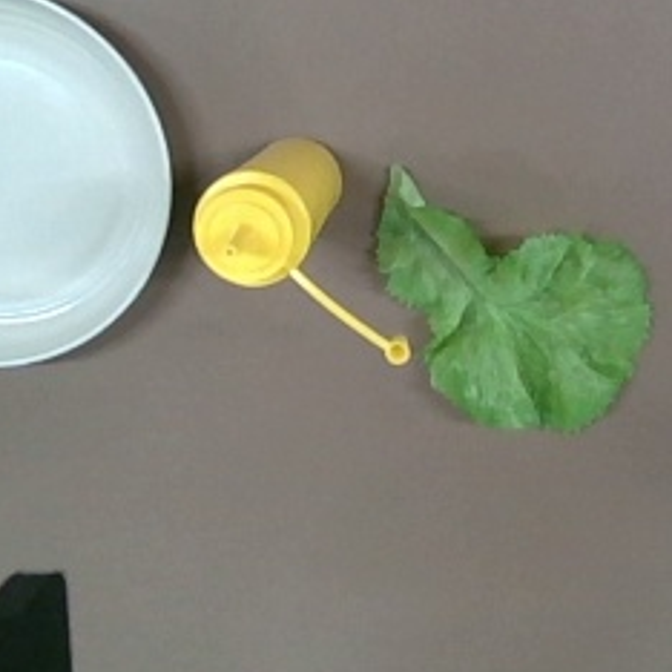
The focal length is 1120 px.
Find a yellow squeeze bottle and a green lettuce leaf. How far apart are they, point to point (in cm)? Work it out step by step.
Yellow squeeze bottle: pixel (257, 225), depth: about 43.4 cm
Green lettuce leaf: pixel (538, 325), depth: about 58.2 cm
Offset across the image: about 13.0 cm
Depth offset = 58.2 - 43.4 = 14.8 cm
Distance = sqrt(offset across the image^2 + depth offset^2) = sqrt(13.0^2 + 14.8^2) = 19.7 cm
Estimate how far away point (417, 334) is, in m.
0.600
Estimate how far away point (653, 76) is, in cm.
57.5
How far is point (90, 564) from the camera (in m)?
0.619
